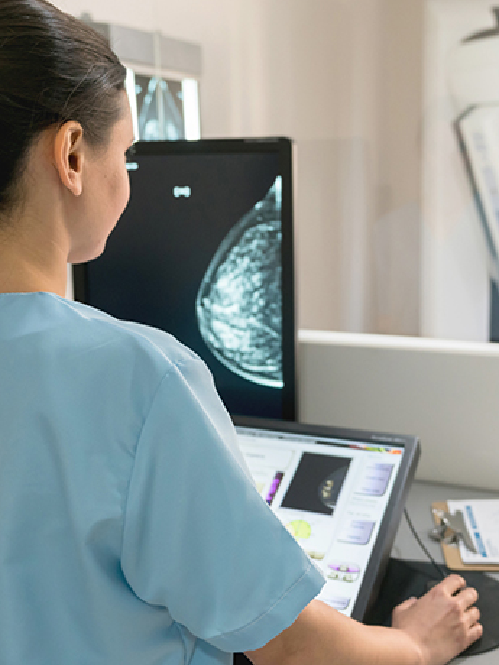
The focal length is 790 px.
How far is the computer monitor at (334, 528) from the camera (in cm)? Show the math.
Edges: (356, 430), (357, 619)
Actual size ≈ 24.6 cm
Apparent size = sqrt((357 - 356)^2 + (619 - 430)^2) = 189 px
Distance = focal length * actual size / apparent size = 790 * 24.6 / 189 = 102.8 cm
